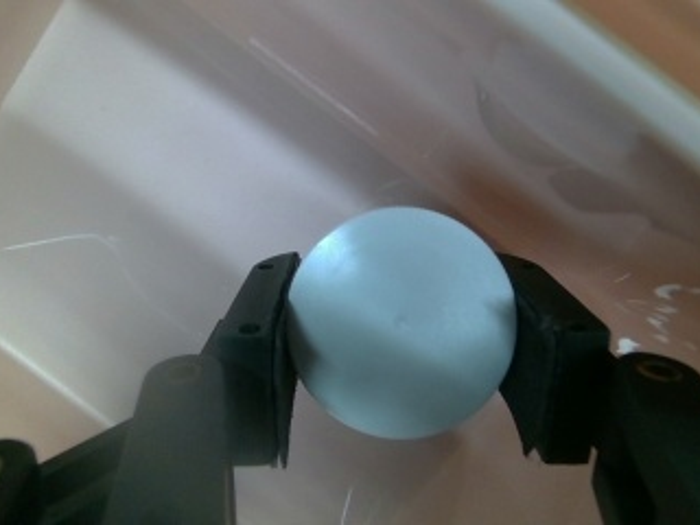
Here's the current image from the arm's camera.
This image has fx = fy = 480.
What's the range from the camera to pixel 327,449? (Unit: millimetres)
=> 178 millimeters
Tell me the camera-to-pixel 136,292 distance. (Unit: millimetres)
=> 172 millimeters
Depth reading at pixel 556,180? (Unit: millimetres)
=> 158 millimeters
